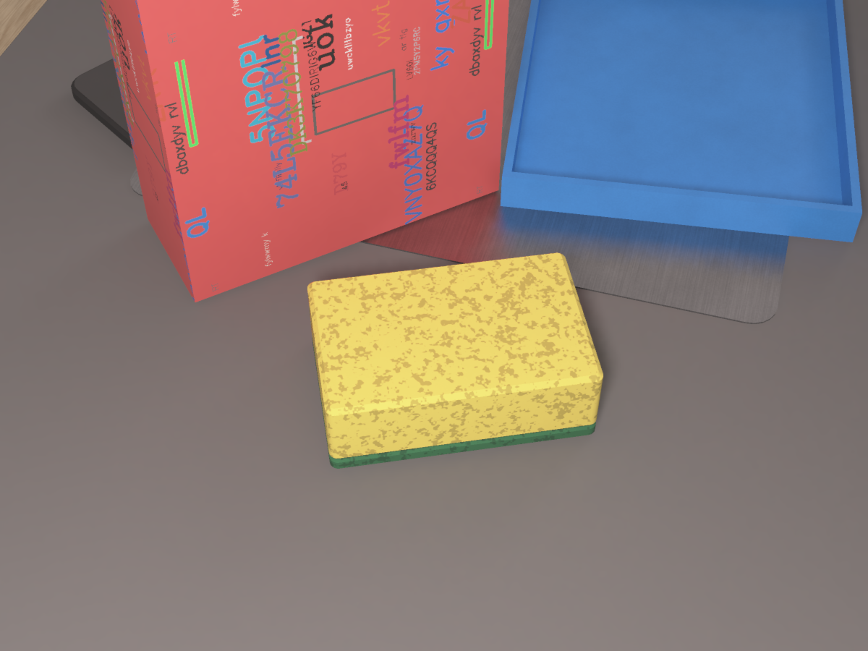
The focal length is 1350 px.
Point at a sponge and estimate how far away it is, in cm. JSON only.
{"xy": [452, 359], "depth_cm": 53.4}
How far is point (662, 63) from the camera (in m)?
0.714
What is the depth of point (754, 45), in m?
0.725
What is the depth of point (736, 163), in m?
0.662
